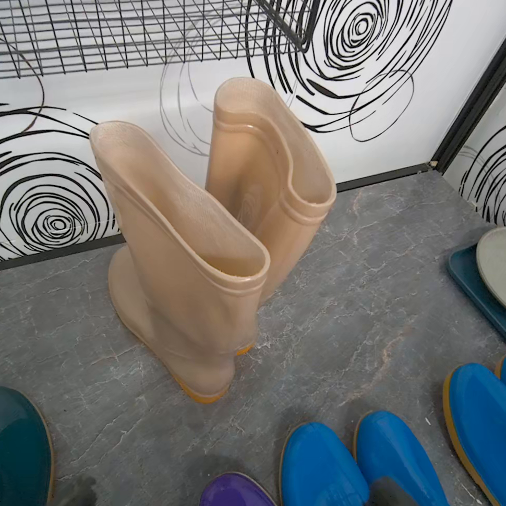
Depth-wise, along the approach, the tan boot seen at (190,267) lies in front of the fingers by 0.144 meters.
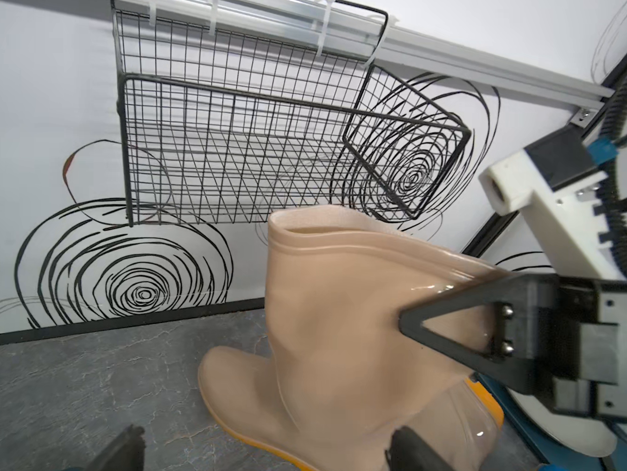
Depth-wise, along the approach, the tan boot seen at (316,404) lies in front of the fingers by 0.122 meters.
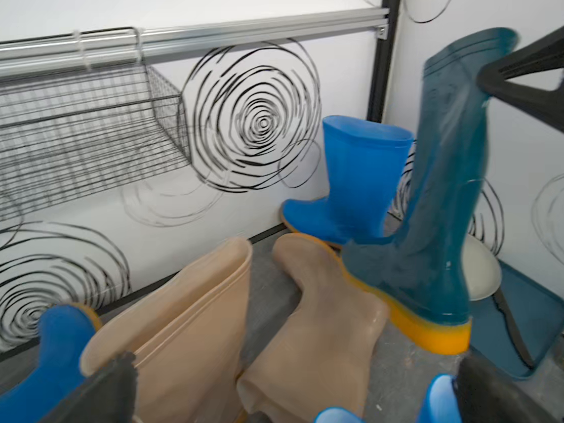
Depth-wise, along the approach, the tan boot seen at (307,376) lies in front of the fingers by 0.214 meters.
